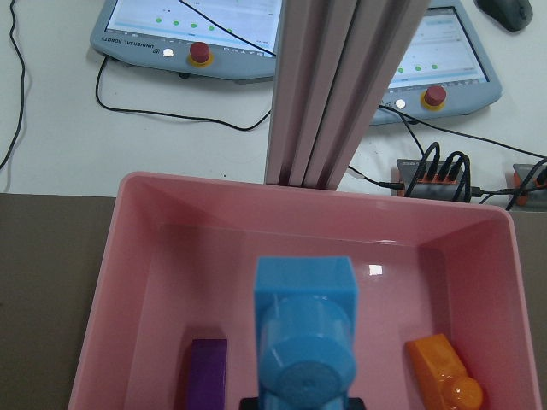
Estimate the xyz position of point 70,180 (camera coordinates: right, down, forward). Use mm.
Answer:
(-281, -37, 549)

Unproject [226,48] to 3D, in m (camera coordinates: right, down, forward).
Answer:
(-0.073, -0.248, 0.620)

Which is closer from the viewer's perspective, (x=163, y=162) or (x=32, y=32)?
(x=163, y=162)

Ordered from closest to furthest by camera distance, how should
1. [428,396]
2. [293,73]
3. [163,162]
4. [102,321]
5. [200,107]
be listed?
[293,73]
[102,321]
[428,396]
[163,162]
[200,107]

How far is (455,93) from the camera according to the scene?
24.04 inches

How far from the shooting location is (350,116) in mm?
248

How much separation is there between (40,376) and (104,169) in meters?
0.290

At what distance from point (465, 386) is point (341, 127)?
23.6 centimetres

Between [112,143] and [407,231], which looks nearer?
[407,231]

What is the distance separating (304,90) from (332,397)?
16.1 cm

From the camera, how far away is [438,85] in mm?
588

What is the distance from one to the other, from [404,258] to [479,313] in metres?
0.088

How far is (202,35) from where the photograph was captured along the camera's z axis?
24.72 inches

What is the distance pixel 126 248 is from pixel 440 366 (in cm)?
28.9

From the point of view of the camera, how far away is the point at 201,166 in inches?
22.52

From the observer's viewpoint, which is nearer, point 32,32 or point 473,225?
point 473,225

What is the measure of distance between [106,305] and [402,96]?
503 mm

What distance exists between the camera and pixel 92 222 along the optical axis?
16.32 inches

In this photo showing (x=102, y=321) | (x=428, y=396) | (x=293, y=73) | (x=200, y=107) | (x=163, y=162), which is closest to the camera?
(x=293, y=73)

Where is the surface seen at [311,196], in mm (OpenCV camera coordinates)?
(31, -9, 330)

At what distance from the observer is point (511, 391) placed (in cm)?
30.4

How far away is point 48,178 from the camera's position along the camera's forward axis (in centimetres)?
54.8

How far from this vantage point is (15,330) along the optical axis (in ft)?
1.212
